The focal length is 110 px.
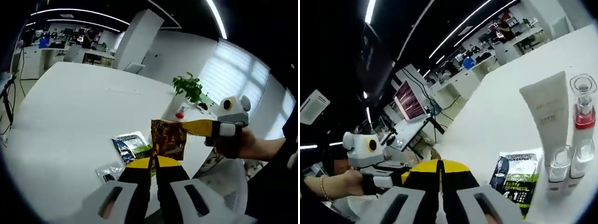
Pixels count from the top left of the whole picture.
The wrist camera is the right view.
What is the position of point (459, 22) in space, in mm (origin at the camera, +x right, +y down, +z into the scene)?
(542, -3814, 3747)

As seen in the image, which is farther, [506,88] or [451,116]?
[451,116]

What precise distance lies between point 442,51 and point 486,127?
18.586 feet

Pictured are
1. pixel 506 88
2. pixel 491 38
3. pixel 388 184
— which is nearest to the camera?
pixel 388 184

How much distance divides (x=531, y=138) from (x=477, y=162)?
17.1 centimetres

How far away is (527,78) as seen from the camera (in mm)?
466

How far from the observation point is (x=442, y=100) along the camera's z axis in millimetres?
3804

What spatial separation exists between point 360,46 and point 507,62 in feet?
6.87

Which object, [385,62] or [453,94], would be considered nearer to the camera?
[385,62]

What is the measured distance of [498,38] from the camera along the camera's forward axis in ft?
11.04

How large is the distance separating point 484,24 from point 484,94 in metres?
5.49

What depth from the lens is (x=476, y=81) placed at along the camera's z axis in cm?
265.3

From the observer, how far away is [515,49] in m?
1.70

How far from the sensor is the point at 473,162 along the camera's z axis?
31.9 cm

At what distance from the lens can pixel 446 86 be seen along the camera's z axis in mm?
3938

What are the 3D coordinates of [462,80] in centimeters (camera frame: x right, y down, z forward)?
(36.8, -81.2, 285.9)

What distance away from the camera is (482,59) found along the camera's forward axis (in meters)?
2.42

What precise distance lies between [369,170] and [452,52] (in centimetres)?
591.6

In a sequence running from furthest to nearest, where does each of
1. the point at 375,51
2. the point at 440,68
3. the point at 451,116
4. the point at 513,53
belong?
the point at 440,68 → the point at 451,116 → the point at 513,53 → the point at 375,51

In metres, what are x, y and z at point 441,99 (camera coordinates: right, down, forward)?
(-0.233, -0.423, 3.797)

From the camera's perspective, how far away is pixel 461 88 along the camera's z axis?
3.04 m

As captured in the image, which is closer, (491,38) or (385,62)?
(385,62)

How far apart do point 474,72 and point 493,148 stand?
2.58 m
